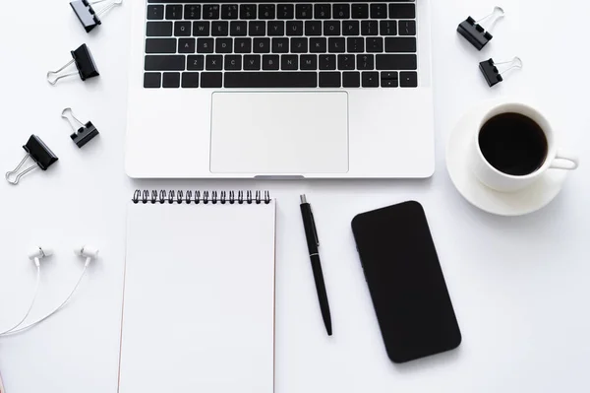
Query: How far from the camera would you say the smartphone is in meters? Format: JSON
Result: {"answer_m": 0.839}
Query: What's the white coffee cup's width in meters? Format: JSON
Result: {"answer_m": 0.080}
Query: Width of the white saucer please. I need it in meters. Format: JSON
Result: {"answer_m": 0.110}
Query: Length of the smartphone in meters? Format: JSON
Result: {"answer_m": 0.148}
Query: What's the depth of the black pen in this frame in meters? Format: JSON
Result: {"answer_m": 0.840}
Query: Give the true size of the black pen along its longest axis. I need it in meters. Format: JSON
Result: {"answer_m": 0.139}
